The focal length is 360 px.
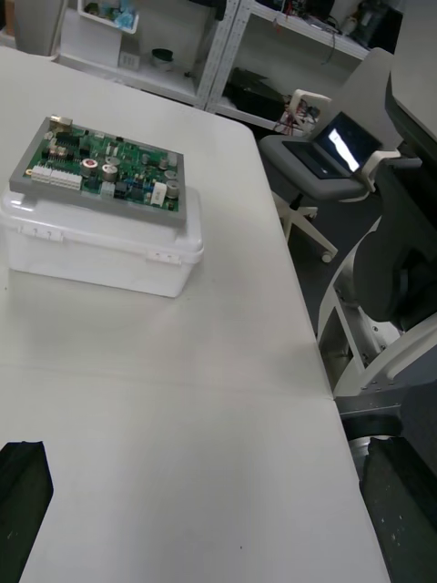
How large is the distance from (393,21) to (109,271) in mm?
2973

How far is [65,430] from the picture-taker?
0.372 meters

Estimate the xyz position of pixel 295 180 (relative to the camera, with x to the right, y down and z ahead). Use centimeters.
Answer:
(37.2, -50.8, 165.7)

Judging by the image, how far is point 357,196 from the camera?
1.742m

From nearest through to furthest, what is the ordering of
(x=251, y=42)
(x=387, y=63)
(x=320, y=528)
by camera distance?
(x=320, y=528) → (x=387, y=63) → (x=251, y=42)

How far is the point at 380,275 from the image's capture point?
39.0cm

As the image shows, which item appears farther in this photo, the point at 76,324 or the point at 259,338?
the point at 259,338

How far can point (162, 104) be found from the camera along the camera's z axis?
1.029 metres

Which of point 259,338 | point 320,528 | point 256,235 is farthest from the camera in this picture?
point 256,235

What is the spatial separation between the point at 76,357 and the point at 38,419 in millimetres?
82

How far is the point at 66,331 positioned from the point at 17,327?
0.056 meters

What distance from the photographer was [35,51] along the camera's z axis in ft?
3.581

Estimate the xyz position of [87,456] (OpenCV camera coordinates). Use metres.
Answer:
(-0.131, 0.171, 0.364)

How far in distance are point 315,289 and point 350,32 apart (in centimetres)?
218.6

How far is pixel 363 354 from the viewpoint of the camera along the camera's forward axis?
0.458 meters

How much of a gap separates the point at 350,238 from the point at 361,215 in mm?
422

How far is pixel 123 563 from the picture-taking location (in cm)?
31.6

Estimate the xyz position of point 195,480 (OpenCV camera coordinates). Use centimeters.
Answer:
(-2.2, 20.7, 38.5)

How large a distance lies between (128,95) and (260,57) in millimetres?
2295

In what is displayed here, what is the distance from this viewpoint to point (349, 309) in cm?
50.5

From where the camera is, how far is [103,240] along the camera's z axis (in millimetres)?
431

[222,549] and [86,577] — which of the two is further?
[222,549]

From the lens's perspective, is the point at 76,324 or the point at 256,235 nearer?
the point at 76,324
